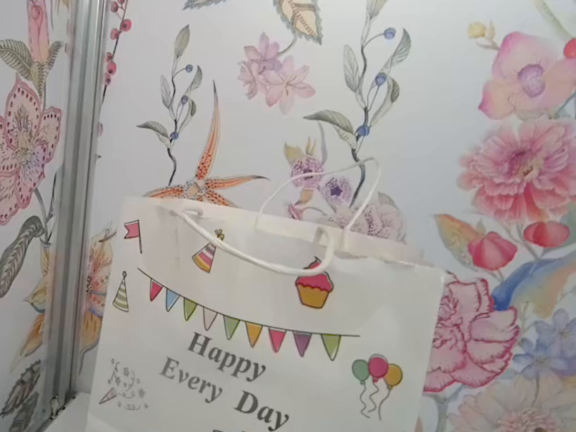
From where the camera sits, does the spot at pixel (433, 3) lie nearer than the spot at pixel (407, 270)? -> no
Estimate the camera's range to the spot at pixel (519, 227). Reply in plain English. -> From the viewpoint of this photo, the spot at pixel (519, 227) is 62.9 centimetres away.
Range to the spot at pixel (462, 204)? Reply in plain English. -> The depth of the spot at pixel (462, 204) is 62.6 centimetres.
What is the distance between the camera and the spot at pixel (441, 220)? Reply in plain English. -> The distance between the lens and the spot at pixel (441, 220) is 62.7 centimetres.
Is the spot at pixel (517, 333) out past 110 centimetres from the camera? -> no
